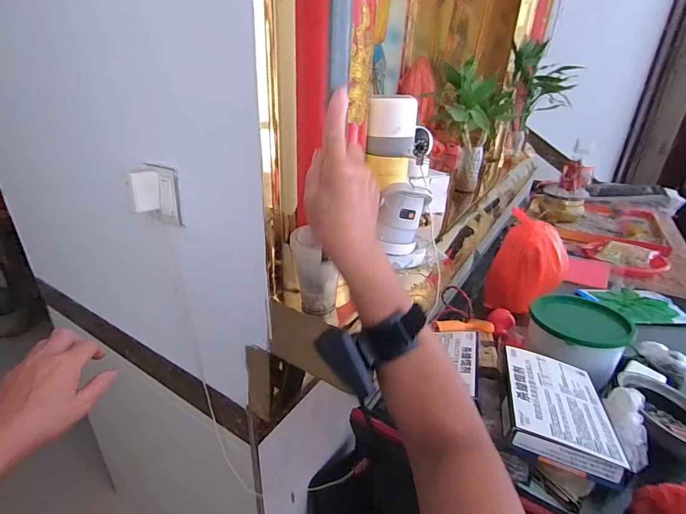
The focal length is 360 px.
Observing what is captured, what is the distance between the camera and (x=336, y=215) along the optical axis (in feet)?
1.048

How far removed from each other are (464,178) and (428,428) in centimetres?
84.0

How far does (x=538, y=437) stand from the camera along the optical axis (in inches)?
15.12

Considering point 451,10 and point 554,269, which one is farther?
point 451,10

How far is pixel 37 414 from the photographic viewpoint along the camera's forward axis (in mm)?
319

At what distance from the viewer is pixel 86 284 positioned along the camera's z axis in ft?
2.798

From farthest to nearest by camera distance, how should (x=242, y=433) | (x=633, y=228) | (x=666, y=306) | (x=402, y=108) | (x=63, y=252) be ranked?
(x=633, y=228), (x=63, y=252), (x=666, y=306), (x=242, y=433), (x=402, y=108)

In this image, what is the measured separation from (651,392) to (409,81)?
1.423 m

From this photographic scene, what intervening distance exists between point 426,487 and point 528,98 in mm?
1511

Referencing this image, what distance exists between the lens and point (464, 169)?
1.022 meters

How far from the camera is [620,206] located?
118.7 centimetres

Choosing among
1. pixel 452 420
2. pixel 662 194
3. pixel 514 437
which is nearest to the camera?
pixel 452 420

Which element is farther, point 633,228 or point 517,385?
point 633,228

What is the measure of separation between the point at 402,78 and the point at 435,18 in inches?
16.70

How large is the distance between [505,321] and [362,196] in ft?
1.536

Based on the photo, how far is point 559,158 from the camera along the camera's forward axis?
2098 millimetres

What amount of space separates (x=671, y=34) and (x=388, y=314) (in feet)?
7.633

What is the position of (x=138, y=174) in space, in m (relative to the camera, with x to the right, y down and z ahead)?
(-0.298, -0.119, 0.517)

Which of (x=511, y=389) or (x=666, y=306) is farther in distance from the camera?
(x=666, y=306)

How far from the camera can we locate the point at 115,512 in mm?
1358

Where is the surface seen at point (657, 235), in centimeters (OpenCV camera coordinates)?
(92.1, -6.3, 106.4)

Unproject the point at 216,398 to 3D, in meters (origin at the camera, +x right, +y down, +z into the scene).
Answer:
(-0.242, 0.272, 0.682)

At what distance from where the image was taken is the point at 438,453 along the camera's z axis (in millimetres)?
319
